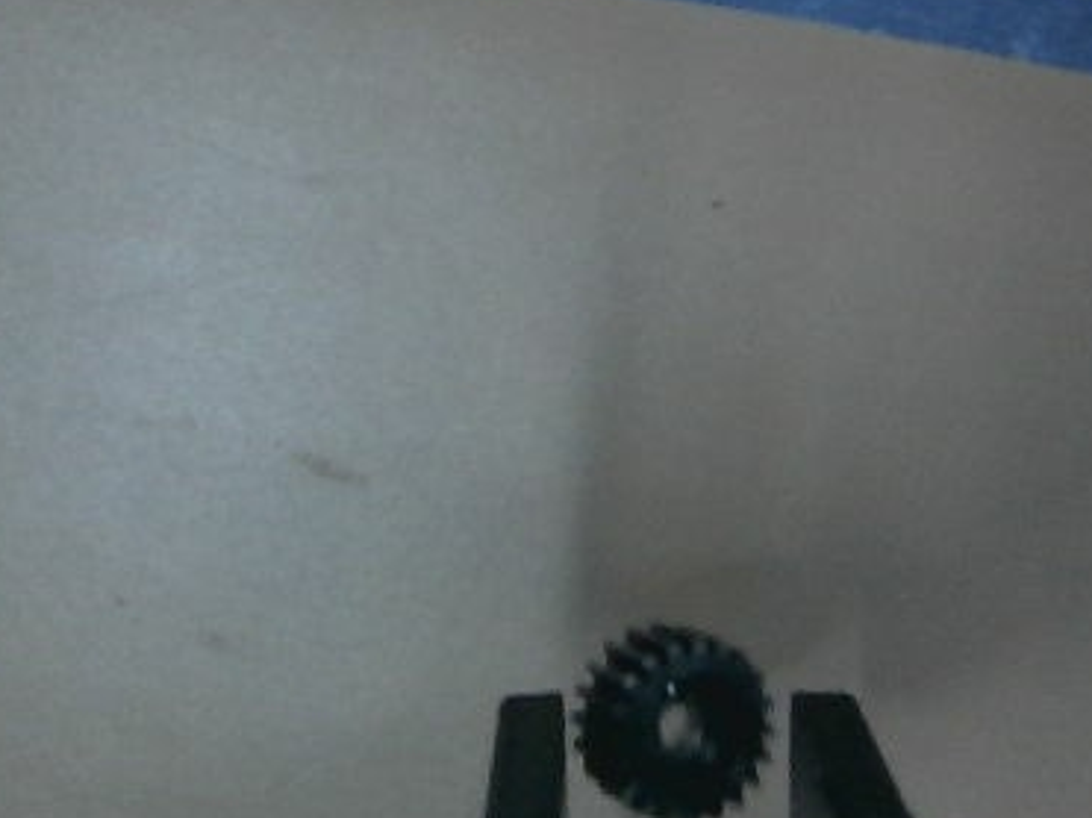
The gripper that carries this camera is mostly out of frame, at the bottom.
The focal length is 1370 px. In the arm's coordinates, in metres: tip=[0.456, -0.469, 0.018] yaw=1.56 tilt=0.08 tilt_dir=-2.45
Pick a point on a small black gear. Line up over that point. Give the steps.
Small black gear: at (672, 716)
Where the gripper would land: (676, 743)
Error right in the picture ≈ 0.000 m
Error up in the picture ≈ 0.003 m
Picture right, in the arm's axes = (cos(yaw), sin(yaw)) = (cos(1.56), sin(1.56)) = (0.011, 1.000)
Picture up, in the arm's axes = (-sin(yaw), cos(yaw)) = (-1.000, 0.011)
Move = error right × picture right + error up × picture up = 0.000 × (0.011, 1.000) + 0.003 × (-1.000, 0.011) = (-0.003, 0.000) m
New position = tip + move = (0.456, -0.469) + (-0.003, 0.000) = (0.453, -0.469) m
Length of the move = √((-0.003)² + 0.000²) = 0.003 m
Lined up before moving (within 0.02 m)? 0.003 < 0.02, so yes
